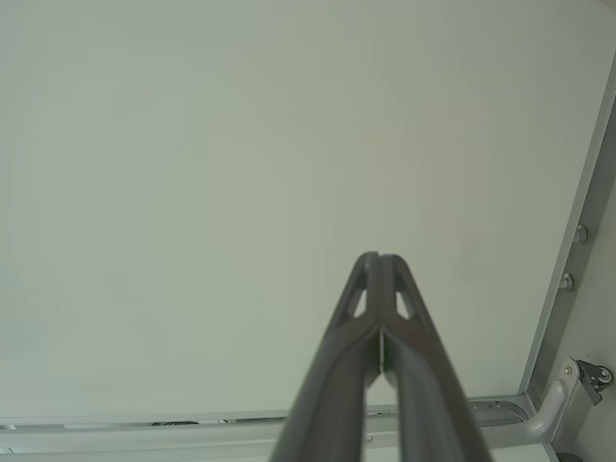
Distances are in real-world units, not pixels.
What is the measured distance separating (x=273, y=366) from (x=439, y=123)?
0.57 meters

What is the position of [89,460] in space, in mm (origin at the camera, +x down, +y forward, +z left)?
(452, 848, 426)

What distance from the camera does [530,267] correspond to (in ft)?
2.34

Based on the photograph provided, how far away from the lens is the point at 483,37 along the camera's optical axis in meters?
0.54

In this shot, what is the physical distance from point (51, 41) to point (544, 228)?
0.80m

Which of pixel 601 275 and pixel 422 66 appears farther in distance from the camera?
pixel 601 275

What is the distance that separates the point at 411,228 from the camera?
27.11 inches

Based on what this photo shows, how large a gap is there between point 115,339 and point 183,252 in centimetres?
24.3

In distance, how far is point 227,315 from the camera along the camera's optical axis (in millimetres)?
785

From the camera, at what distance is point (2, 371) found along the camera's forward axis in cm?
86.5

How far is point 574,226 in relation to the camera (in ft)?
2.19

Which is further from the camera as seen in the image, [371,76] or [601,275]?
[601,275]

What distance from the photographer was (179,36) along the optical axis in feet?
1.87

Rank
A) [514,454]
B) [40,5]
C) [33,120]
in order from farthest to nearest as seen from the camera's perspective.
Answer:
[514,454] → [33,120] → [40,5]

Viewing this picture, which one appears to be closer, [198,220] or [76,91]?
[76,91]

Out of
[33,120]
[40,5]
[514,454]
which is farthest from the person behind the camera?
[514,454]

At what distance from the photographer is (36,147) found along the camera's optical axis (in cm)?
64.7

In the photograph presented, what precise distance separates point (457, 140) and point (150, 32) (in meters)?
0.46

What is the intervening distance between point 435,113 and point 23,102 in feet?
1.94

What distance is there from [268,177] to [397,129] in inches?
8.48

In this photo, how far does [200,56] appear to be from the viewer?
581 mm

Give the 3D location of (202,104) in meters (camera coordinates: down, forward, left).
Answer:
(-0.183, 0.611, 0.149)

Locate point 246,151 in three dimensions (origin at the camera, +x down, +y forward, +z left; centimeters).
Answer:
(-12.1, 64.1, 9.1)
